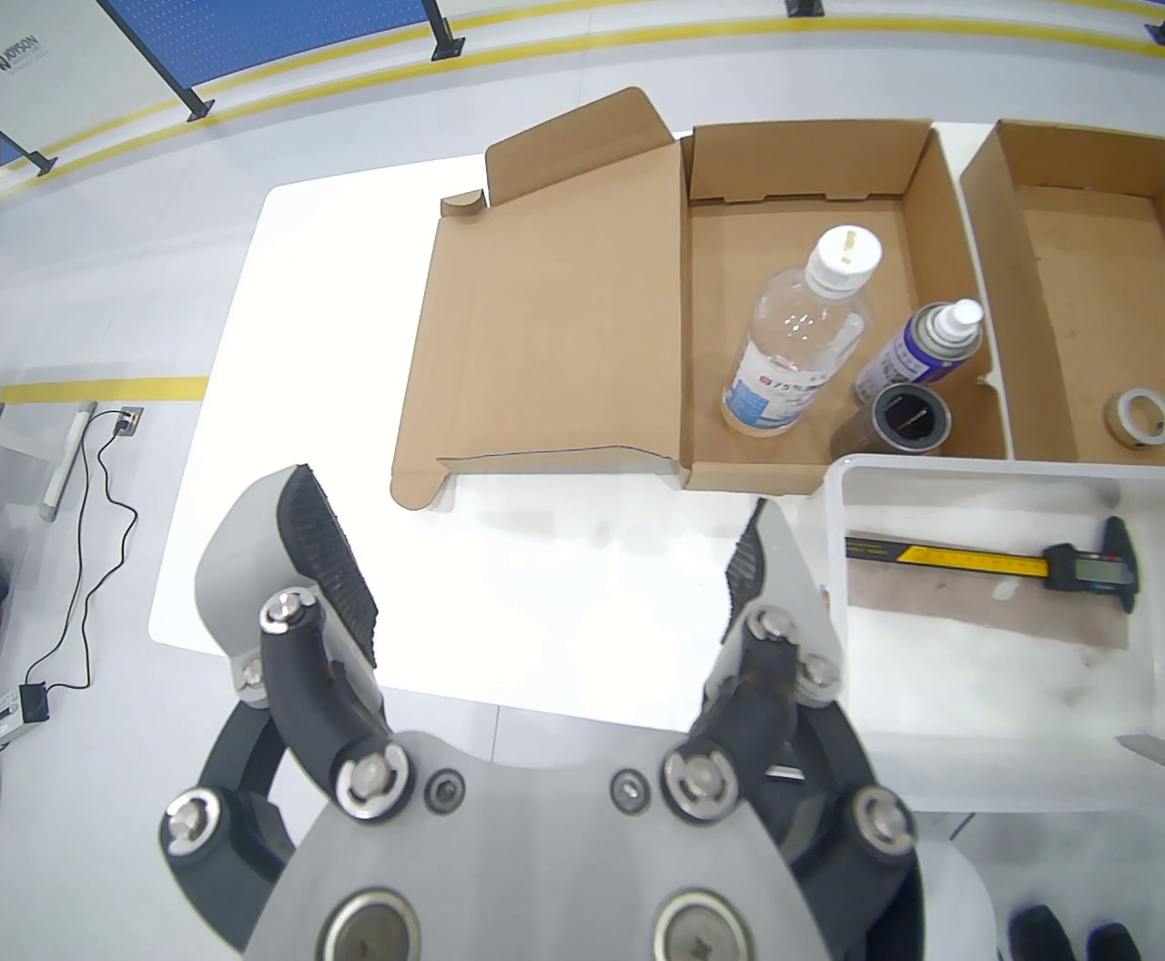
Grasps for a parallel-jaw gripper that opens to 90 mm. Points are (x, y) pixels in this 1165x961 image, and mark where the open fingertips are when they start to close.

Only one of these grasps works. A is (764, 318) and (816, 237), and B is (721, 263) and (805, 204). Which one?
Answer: A

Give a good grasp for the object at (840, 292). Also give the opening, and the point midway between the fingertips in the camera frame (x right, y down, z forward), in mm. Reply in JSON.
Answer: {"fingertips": [[754, 278], [884, 330]], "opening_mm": 73, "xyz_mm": [144, -99, 230]}

